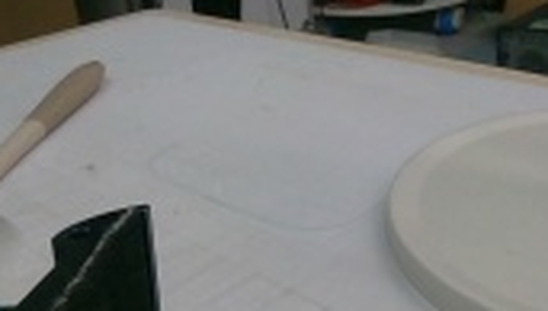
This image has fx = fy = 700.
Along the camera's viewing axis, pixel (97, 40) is 26.4 inches out.
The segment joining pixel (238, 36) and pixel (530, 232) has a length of 16.5 inches.
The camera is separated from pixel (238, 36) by 25.2 inches.
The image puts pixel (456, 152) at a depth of 13.3 inches.
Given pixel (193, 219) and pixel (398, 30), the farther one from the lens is pixel (398, 30).
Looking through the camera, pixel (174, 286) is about 11.1 inches away.
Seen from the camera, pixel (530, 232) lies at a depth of 10.4 inches.
